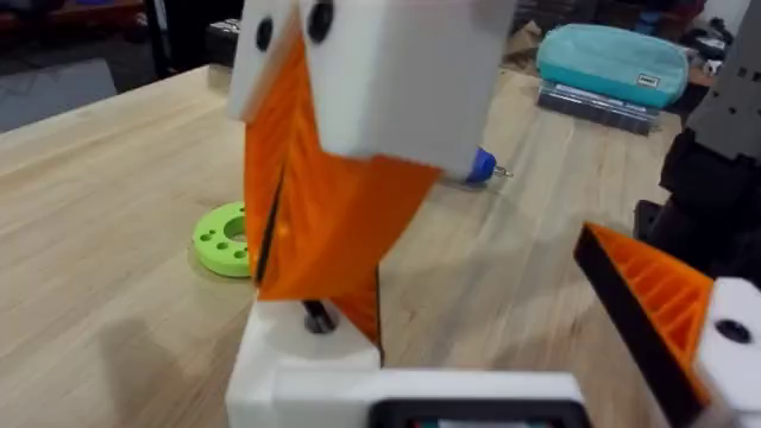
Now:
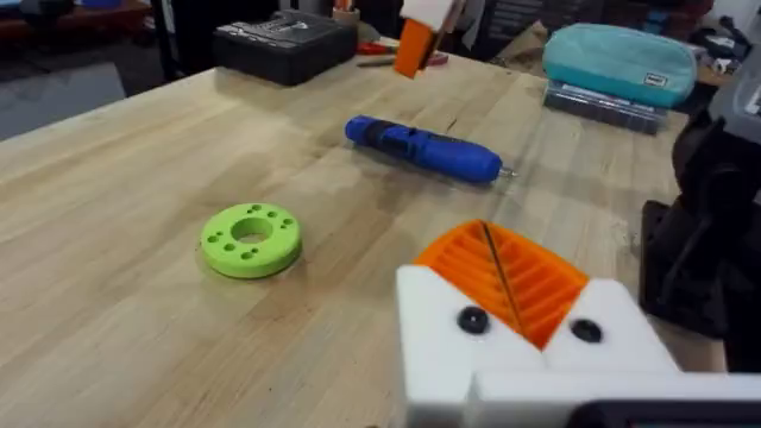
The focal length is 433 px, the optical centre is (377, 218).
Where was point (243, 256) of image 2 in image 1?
[236, 254]
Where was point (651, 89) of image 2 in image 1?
[643, 90]
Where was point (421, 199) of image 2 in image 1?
hidden
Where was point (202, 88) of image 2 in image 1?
[194, 85]
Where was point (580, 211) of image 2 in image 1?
[573, 210]
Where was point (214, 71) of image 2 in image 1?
[206, 69]
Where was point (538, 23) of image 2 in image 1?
[531, 22]
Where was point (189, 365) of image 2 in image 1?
[181, 365]
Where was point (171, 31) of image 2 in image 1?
[164, 28]
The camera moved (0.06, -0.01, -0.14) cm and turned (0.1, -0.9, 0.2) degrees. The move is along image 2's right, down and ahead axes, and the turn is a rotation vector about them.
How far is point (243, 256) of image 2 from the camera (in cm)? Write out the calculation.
Same point in image 1: (236, 254)
Lens distortion: small
With the camera's turn undone = (236, 254) rotated by (-0.1, 0.9, -0.2) degrees = (244, 255)
Disparity in x = 244 - 243 = 1 px, too small to triangulate
Depth ~ 37.4 cm
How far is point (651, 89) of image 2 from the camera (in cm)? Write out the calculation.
Same point in image 1: (643, 90)
Lens distortion: small
With the camera's turn undone = (643, 90) rotated by (-0.1, 0.9, -0.2) degrees = (652, 89)
Disparity in x = 652 - 651 = 1 px, too small to triangulate
Depth ~ 70.6 cm
